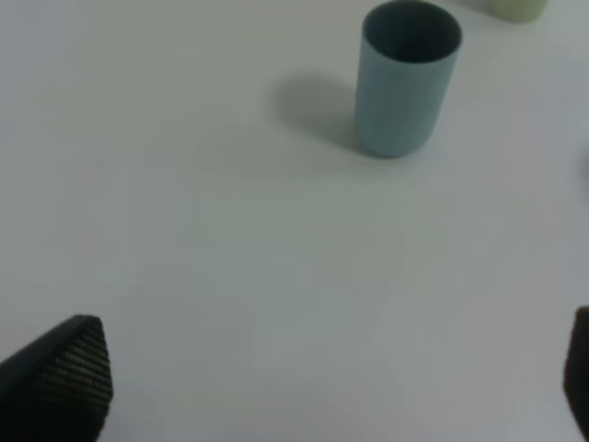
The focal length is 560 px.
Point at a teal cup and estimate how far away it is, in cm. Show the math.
Position in the image: (405, 83)
Edges: (358, 74), (448, 83)
Apparent size = √((448 - 358)² + (83 - 74)²) = 90 px
True size ≈ 6.1 cm
Distance from the camera = focal length · true size / apparent size = 560 · 6.1 / 90 = 38.0 cm
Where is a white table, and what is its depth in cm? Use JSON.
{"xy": [184, 230], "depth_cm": 38.1}
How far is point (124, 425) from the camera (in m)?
0.298
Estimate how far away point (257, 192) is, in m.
0.403
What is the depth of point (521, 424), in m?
0.299
